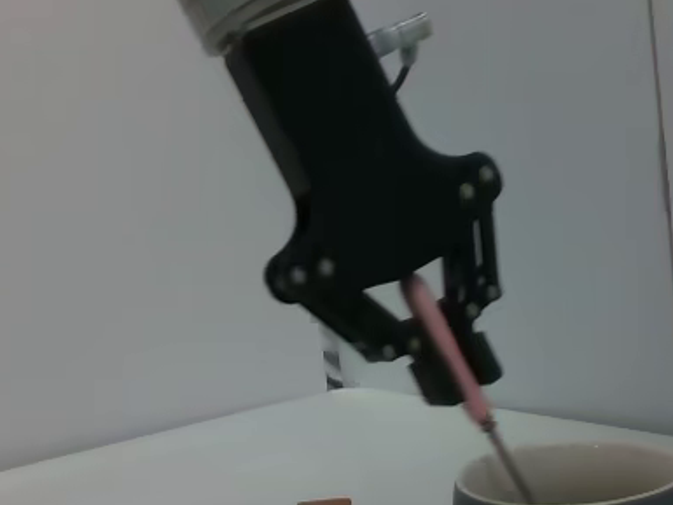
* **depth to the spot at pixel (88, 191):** 913 millimeters
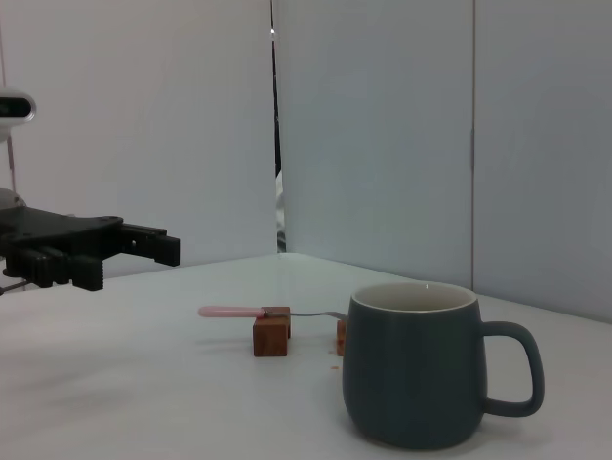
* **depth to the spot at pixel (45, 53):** 816 millimeters
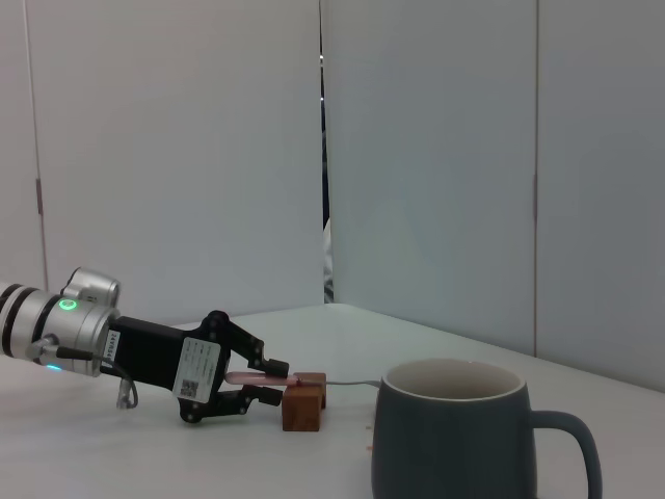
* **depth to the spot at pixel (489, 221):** 758 millimeters
